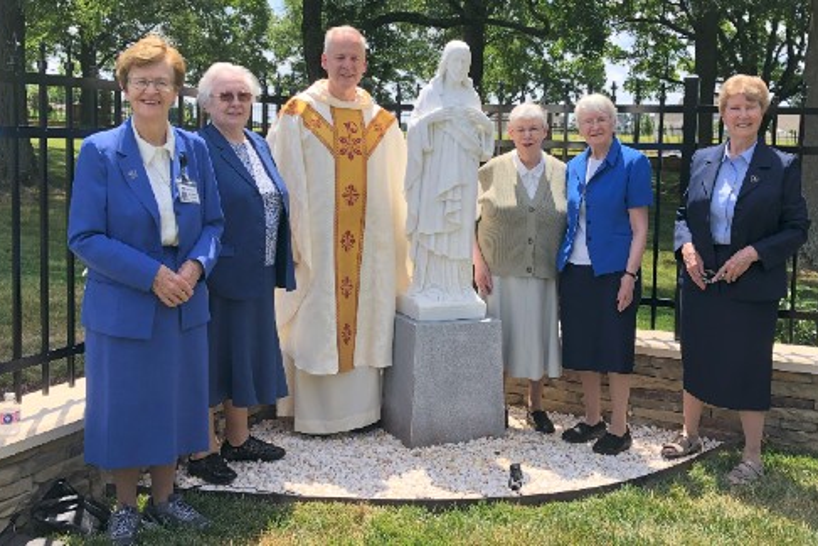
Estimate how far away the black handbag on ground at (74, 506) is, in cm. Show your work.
Endpoints: (31, 510), (109, 511)
Physical size ≈ 31.7 cm
Apparent size = √((109 - 31)² + (511 - 510)²) = 78 px
Focal length ≈ 950 px
Distance = focal length · physical size / apparent size = 950 · 31.7 / 78 = 386.1 cm
